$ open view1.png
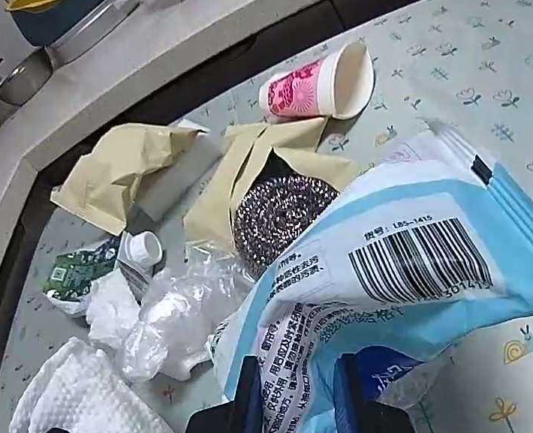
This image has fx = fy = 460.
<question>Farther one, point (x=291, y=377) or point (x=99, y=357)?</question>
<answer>point (x=99, y=357)</answer>
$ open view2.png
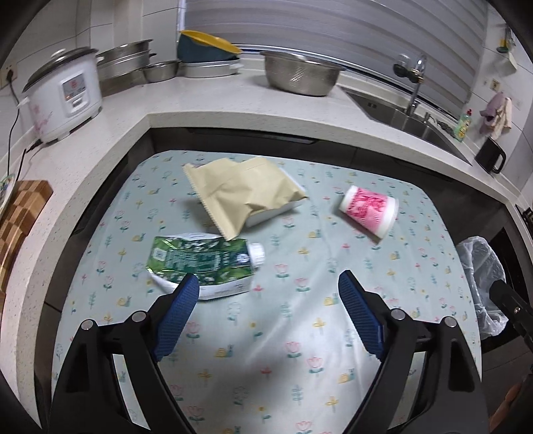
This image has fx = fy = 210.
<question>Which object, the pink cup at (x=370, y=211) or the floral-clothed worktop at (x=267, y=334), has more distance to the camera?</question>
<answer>pink cup</answer>
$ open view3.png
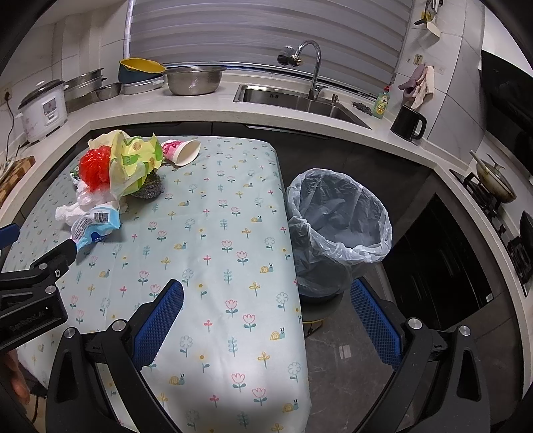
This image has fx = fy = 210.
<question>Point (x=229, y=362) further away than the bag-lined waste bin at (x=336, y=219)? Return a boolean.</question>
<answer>false</answer>
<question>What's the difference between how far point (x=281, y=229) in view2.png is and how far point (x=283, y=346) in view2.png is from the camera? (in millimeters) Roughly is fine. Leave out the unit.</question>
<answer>103</answer>
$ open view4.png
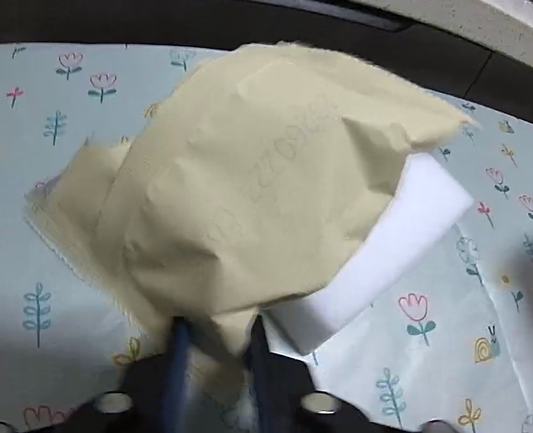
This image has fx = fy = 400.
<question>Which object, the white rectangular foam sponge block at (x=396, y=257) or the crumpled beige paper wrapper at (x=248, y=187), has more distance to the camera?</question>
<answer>white rectangular foam sponge block</answer>
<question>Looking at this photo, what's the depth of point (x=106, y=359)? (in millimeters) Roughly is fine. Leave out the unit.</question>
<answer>122</answer>
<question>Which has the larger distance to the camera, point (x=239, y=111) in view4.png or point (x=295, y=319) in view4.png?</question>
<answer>point (x=295, y=319) in view4.png</answer>
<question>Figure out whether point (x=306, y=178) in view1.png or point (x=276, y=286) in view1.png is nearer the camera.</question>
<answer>point (x=276, y=286) in view1.png</answer>
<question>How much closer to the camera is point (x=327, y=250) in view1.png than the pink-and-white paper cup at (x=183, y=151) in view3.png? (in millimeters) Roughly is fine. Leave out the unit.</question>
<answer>313</answer>
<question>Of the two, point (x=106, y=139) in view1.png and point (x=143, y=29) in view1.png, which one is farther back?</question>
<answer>point (x=143, y=29) in view1.png</answer>
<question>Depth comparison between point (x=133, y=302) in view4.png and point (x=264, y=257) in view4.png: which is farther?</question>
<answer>point (x=133, y=302) in view4.png</answer>
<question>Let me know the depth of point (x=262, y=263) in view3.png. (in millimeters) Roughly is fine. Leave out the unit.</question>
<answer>301</answer>
